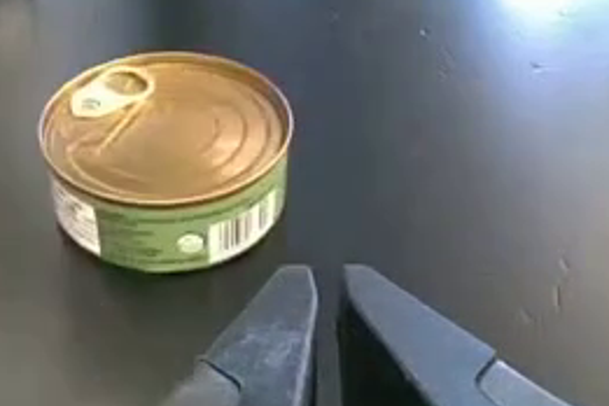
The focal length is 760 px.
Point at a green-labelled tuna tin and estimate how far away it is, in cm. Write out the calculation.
Position in the image: (164, 129)
Edges: (47, 162), (285, 162)
Size in the image = 285 - 47 = 238 px
Physical size: about 7.4 cm
Distance = focal length * physical size / size in the image = 760 * 7.4 / 238 = 23.6 cm
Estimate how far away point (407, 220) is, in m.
0.28
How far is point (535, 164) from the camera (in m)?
0.30
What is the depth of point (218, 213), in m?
0.24
